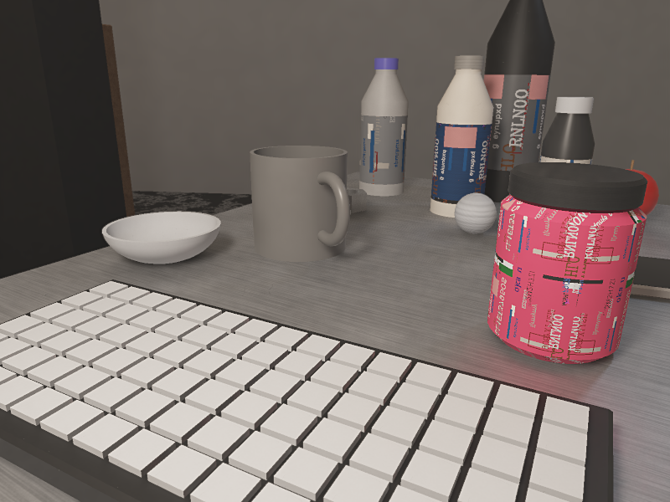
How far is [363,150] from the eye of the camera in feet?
2.135

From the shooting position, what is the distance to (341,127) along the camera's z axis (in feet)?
12.061

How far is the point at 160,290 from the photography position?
0.356 metres

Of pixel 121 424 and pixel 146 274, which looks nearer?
pixel 121 424

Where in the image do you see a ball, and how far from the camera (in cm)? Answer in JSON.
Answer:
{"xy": [475, 213], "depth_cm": 47.4}

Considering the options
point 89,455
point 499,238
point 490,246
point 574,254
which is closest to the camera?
point 89,455

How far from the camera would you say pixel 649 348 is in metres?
0.285

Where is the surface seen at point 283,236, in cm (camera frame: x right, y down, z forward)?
(-4.2, -1.2, 41.0)

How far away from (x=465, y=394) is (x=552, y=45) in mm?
506

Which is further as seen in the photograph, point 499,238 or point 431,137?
point 431,137

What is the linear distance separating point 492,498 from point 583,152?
370mm

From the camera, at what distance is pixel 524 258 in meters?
0.259

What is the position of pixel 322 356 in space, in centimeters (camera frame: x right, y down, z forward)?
(-0.6, 5.1, 24.2)

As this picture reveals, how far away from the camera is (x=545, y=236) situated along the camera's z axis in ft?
0.814

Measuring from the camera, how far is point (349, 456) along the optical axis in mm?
181

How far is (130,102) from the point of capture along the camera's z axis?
3.767 m

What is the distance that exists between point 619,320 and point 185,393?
21.8cm

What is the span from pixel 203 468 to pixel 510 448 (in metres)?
0.108
